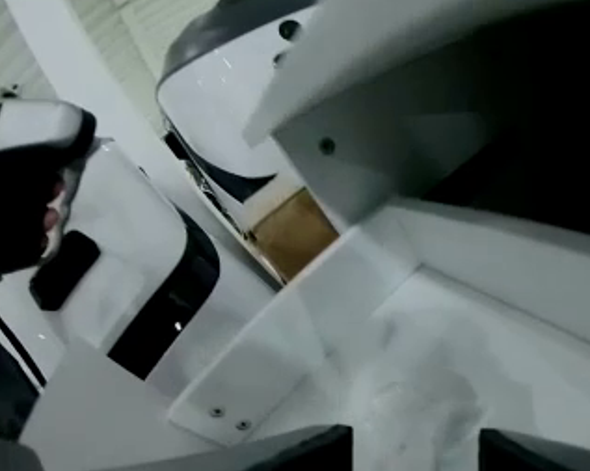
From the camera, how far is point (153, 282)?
639 mm

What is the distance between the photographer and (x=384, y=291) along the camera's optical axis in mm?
284

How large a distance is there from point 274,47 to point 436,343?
66.8 centimetres

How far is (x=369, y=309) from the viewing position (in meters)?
0.28

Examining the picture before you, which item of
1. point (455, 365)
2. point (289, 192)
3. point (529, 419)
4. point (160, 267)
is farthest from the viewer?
point (160, 267)

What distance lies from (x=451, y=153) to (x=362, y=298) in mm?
199

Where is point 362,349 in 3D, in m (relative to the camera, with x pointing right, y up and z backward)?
(0.060, -0.111, -0.256)

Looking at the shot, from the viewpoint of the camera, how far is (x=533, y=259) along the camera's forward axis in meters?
0.13

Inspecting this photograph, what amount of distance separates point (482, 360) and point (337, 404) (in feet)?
0.45

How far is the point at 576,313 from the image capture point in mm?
114

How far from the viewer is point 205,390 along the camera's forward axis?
0.806 feet

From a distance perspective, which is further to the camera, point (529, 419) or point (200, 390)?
point (200, 390)

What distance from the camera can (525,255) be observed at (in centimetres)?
13.7

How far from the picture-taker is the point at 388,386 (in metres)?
0.21

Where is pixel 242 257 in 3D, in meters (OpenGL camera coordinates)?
(-0.141, -0.058, -0.808)

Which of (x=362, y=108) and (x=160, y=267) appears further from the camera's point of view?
(x=160, y=267)

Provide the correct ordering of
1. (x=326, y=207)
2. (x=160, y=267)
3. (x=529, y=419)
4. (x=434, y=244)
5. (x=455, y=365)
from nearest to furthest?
(x=529, y=419), (x=455, y=365), (x=434, y=244), (x=326, y=207), (x=160, y=267)

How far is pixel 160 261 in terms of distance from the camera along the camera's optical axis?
0.66 m

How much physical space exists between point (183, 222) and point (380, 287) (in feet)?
1.99

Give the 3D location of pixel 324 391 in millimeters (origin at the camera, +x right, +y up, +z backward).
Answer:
(20, -146, -244)

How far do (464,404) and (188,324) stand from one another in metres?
0.61

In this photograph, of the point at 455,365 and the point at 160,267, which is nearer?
the point at 455,365

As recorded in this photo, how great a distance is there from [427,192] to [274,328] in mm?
220
